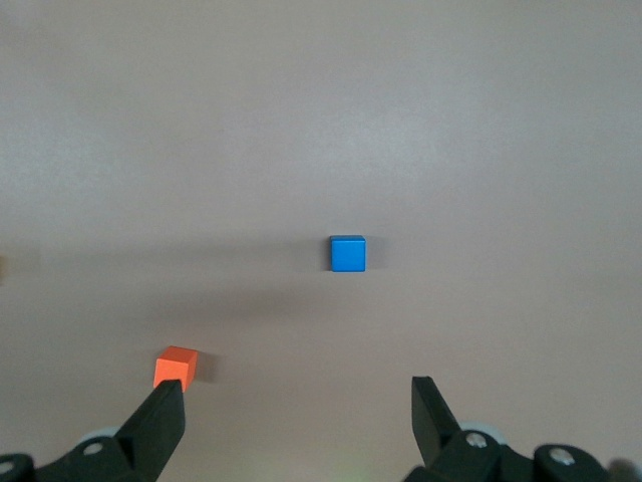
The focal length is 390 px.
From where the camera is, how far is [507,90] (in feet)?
1.919

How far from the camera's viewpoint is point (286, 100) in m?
0.585

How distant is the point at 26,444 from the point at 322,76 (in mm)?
788

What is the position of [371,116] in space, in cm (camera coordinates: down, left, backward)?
(-19.1, -7.3, -59.0)

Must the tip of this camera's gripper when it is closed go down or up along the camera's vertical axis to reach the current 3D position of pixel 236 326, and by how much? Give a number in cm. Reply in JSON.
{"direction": "down", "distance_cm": 7.8}

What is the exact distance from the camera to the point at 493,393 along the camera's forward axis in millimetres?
657

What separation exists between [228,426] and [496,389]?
0.462 m

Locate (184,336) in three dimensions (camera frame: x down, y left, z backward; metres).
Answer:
(0.155, 0.230, -0.638)

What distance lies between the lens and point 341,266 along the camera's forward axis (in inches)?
22.63

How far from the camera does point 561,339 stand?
0.644m

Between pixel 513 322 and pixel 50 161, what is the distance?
0.781m

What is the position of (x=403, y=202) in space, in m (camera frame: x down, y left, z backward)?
(-0.063, -0.126, -0.609)

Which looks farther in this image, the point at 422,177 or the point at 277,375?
the point at 277,375

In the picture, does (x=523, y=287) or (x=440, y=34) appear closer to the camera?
(x=440, y=34)

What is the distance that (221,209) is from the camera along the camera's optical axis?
1.997ft

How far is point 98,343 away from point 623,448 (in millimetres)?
916

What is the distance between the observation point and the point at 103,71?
1.893 ft

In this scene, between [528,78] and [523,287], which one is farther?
[523,287]

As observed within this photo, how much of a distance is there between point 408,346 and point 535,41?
50.9 cm

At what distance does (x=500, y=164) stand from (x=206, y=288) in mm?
505

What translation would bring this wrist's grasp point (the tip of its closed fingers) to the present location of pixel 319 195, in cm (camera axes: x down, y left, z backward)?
(-13.3, -0.5, -44.3)

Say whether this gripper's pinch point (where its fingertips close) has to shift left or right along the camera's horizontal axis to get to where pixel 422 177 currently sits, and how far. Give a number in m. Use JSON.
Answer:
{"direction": "right", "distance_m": 0.165}

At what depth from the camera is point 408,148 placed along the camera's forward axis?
0.597 metres

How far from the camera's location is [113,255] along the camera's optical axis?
617 mm

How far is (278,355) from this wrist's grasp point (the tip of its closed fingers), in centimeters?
50.2
